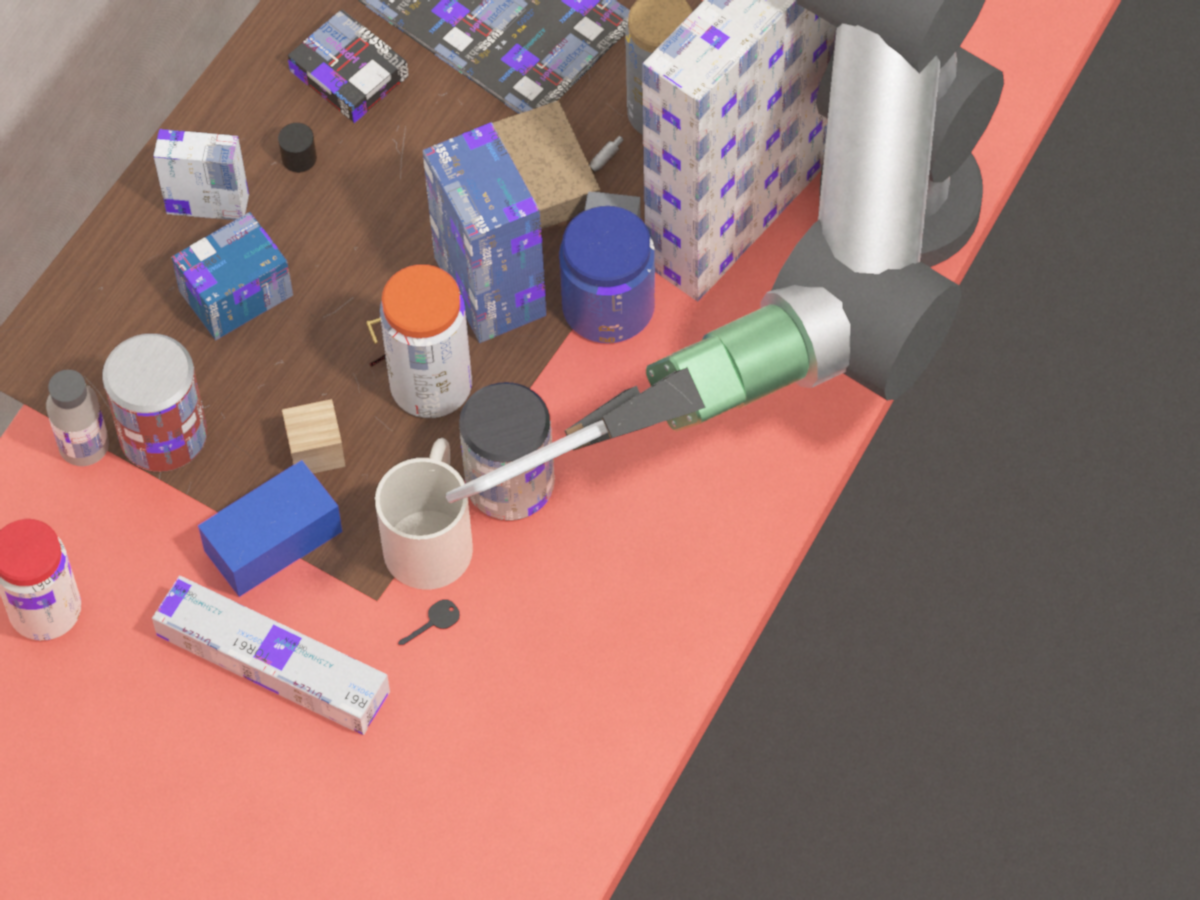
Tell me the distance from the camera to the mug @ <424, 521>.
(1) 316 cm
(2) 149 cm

1

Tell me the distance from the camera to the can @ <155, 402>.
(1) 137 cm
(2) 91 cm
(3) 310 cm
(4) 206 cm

3

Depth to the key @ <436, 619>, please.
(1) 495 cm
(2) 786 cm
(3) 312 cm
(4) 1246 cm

3

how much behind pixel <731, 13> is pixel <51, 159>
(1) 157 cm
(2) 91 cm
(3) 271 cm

2

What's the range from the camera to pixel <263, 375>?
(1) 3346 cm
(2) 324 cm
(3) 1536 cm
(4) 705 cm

2

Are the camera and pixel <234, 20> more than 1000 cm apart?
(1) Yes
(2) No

2

